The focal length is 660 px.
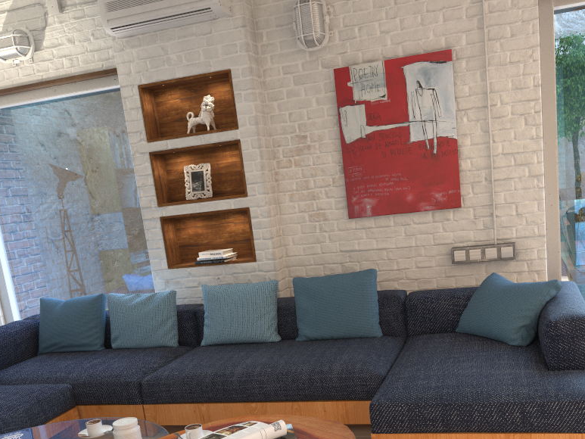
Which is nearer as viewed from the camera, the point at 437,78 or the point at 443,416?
the point at 443,416

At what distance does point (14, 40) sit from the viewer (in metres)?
5.02

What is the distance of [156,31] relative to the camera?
15.3ft

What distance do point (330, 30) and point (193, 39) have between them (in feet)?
2.92

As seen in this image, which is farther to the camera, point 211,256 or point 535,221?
point 211,256

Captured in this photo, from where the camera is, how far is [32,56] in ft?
16.8

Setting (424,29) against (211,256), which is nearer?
(424,29)

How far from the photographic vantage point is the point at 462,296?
12.8 feet

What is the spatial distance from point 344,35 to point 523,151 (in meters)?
1.34

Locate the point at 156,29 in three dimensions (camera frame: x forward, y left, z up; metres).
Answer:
(4.62, 0.88, 1.21)

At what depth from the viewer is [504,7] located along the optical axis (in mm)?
4150

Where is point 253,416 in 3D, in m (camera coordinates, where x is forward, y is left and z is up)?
(2.67, 0.16, -0.82)

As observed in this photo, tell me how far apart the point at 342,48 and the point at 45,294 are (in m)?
3.07

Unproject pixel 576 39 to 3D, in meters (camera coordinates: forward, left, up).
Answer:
(4.13, -1.69, 1.05)

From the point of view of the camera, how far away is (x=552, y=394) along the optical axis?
264 centimetres

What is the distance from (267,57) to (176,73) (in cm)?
61

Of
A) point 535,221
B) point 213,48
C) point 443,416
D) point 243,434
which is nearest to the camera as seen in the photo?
point 243,434

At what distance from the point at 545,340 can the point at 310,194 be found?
2034mm

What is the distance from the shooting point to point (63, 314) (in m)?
4.63

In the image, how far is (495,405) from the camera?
2.68 meters

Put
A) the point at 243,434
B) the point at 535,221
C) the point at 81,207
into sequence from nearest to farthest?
the point at 243,434 < the point at 535,221 < the point at 81,207

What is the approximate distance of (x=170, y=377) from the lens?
3689 mm

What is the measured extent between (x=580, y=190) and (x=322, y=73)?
5.92ft
